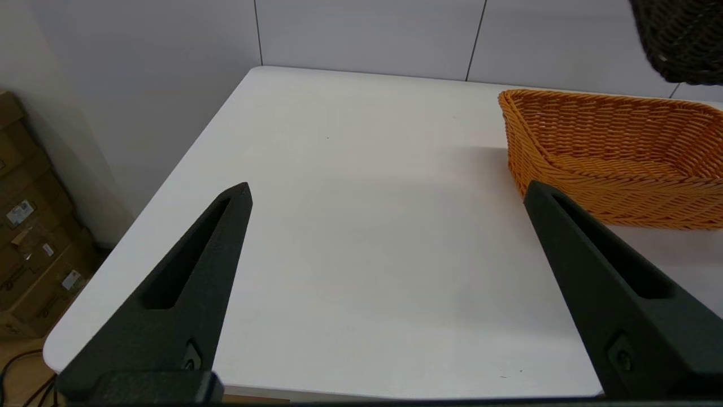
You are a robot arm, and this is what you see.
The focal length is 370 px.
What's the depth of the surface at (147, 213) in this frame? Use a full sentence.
The distance from the camera to the surface at (147, 213) is 15.1 in.

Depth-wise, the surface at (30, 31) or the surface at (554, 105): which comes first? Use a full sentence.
Of the surface at (30, 31) and the surface at (554, 105), nearest the camera position is the surface at (554, 105).

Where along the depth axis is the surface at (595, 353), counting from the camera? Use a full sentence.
The range from the camera to the surface at (595, 353) is 3.4 in.

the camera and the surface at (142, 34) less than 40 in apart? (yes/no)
Yes

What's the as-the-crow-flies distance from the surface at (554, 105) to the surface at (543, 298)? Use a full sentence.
A string stretched from the surface at (554, 105) to the surface at (543, 298) would measure 11.9 in.

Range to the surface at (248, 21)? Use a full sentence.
The estimated depth of the surface at (248, 21) from the camera is 25.2 in.

